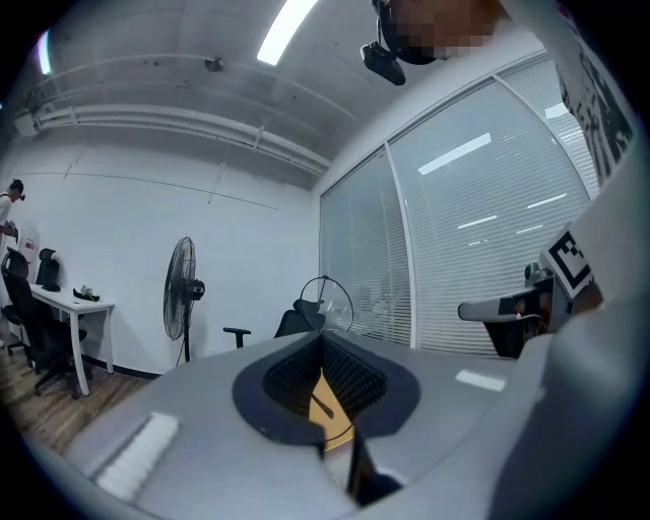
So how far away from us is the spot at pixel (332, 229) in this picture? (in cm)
Close to 174.4 cm.
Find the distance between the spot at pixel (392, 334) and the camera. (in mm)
Looks like 937 mm.
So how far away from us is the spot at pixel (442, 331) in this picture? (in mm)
The spot at pixel (442, 331) sits about 676 mm away.
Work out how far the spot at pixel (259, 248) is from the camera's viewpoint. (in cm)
I'd estimate 172.5 cm.
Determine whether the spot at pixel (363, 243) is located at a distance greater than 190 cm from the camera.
no
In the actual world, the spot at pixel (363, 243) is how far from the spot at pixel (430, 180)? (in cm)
~72.3 cm
